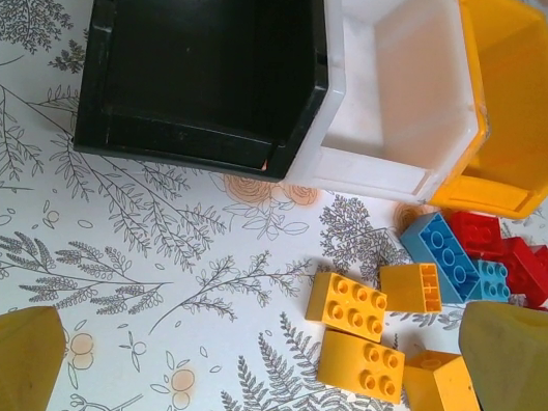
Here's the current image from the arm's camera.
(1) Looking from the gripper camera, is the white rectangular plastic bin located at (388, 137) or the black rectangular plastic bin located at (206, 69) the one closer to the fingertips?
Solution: The black rectangular plastic bin.
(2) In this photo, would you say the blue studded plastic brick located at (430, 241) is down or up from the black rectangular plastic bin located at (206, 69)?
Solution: Down.
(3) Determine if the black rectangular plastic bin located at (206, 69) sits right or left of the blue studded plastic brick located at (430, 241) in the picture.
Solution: Left.
